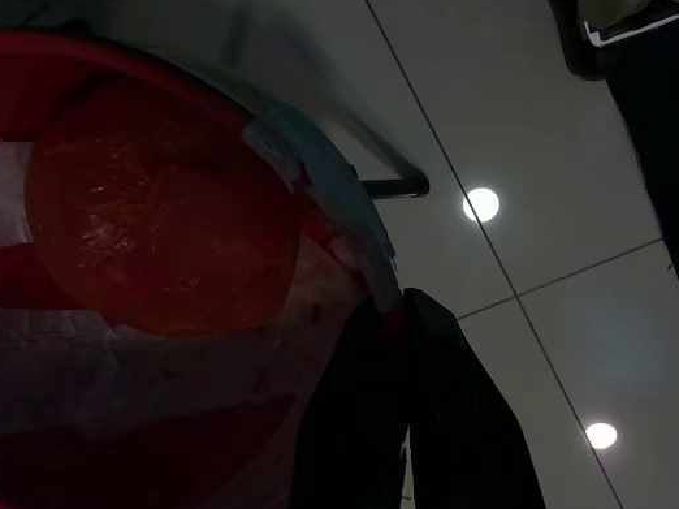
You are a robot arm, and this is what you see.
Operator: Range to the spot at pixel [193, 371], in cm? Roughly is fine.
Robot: 18 cm
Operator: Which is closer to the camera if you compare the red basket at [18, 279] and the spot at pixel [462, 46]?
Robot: the red basket at [18, 279]
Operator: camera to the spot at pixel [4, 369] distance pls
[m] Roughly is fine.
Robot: 0.18 m
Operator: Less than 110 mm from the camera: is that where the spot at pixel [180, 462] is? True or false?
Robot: false
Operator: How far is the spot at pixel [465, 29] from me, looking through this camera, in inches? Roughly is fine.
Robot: 25 in
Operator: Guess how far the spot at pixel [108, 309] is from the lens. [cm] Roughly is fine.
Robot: 19 cm
